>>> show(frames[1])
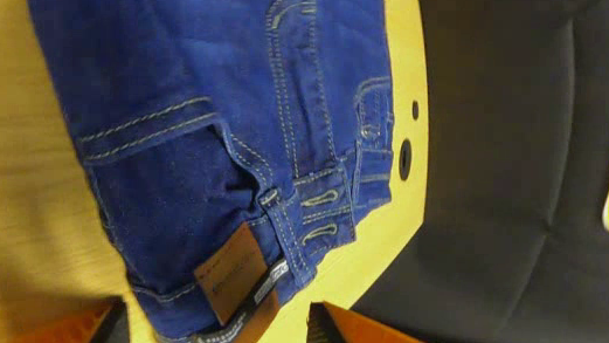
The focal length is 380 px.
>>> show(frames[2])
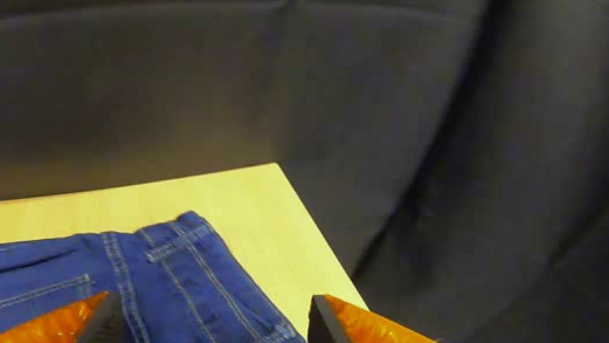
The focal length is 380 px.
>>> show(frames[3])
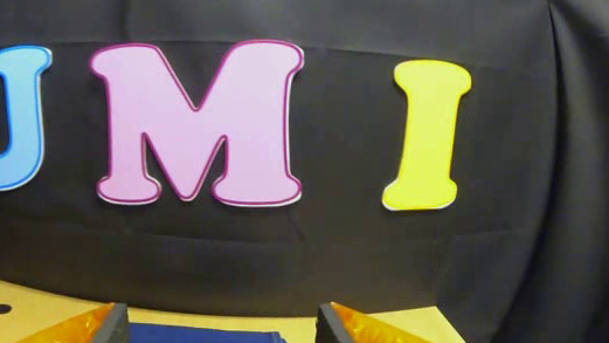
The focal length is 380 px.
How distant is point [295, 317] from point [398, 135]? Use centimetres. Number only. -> 46.9
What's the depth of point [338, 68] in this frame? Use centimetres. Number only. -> 62.6
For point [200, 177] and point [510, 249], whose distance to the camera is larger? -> point [510, 249]
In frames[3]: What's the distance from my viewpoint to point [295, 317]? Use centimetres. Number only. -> 75.1
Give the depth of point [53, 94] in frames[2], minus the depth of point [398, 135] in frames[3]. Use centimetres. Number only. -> -46.5
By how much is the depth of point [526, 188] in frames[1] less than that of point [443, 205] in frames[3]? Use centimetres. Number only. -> 20.1
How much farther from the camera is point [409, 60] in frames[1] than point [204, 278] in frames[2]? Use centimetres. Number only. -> 23.5
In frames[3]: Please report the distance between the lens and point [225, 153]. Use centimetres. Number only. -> 61.6
